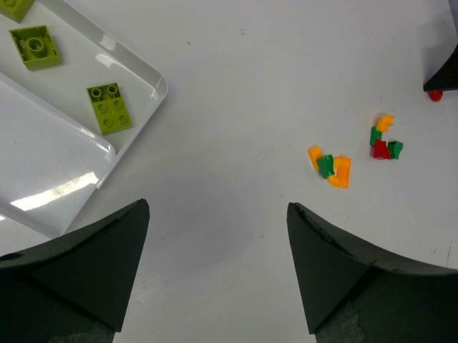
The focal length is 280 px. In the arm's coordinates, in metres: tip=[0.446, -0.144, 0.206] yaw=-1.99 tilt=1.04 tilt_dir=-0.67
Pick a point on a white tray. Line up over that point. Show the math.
White tray: pixel (96, 60)
Going straight down, the gripper lands at: (159, 204)
Error right in the picture ≈ -0.076 m
Error up in the picture ≈ 0.156 m
Picture right, in the arm's axes = (cos(yaw), sin(yaw)) = (cos(-1.99), sin(-1.99)) = (-0.407, -0.913)
Picture up, in the arm's axes = (-sin(yaw), cos(yaw)) = (0.913, -0.407)
Move = error right * picture right + error up * picture up = -0.076 * (-0.407, -0.913) + 0.156 * (0.913, -0.407) = (0.173, 0.006) m
New position = tip + move = (0.446, -0.144) + (0.173, 0.006) = (0.619, -0.138) m
Distance to move = sqrt(0.173^2 + 0.006^2) = 0.173 m
Already lined up (within 0.02 m)? 0.173 >= 0.02, so no
